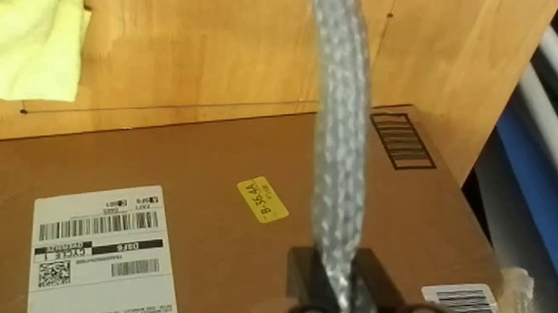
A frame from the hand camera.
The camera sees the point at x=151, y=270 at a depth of 440 millimetres.
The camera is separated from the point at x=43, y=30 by 427 millimetres.
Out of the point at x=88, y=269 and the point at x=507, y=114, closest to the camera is the point at x=88, y=269.
